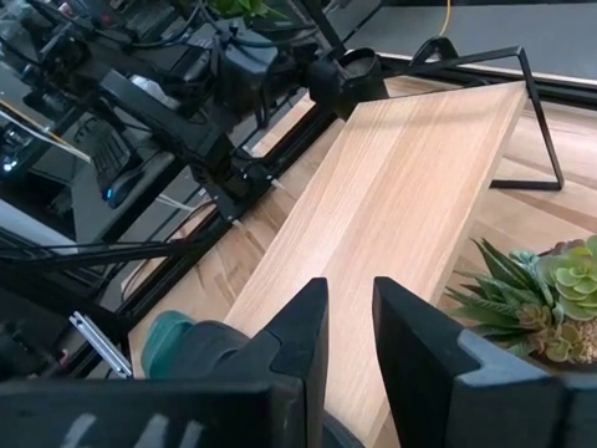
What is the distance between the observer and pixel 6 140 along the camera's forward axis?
331.6 centimetres

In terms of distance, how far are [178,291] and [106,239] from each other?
1.343 feet

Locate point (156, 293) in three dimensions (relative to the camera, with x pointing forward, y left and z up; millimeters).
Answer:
(811, 281, -137)

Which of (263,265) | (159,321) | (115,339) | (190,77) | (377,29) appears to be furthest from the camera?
(377,29)

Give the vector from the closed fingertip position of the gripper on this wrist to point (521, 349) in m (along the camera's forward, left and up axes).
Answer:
(0.175, -0.146, -0.071)

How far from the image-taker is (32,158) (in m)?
3.442

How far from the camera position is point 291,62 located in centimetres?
56.9

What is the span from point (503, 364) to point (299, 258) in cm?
33.0

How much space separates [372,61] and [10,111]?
3.580 meters

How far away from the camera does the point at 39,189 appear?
3544 millimetres

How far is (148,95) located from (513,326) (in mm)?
563

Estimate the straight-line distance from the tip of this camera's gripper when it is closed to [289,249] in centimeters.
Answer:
29.9

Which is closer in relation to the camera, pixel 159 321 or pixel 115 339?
pixel 159 321

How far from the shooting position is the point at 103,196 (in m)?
1.152

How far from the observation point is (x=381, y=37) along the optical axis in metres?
3.025

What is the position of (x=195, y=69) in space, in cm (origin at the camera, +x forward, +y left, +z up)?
(56.4, 14.1, 21.4)

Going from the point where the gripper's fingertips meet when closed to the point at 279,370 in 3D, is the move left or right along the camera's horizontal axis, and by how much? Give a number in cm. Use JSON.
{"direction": "left", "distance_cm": 1.8}

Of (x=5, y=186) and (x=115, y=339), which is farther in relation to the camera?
(x=5, y=186)

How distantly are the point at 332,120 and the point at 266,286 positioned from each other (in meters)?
0.515

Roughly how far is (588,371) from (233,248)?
23.00 inches

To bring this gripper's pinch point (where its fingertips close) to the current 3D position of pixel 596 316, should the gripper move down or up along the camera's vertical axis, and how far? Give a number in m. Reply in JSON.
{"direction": "down", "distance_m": 0.048}

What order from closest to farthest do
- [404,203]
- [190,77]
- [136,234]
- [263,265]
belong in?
[404,203] → [263,265] → [190,77] → [136,234]

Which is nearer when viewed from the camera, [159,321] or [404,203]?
[404,203]

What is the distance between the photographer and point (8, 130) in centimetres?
330.0

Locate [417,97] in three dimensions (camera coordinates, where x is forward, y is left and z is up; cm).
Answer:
(42.7, -12.8, 13.5)

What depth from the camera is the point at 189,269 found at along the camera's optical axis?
81.3 centimetres

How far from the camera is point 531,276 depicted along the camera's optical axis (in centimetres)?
29.5
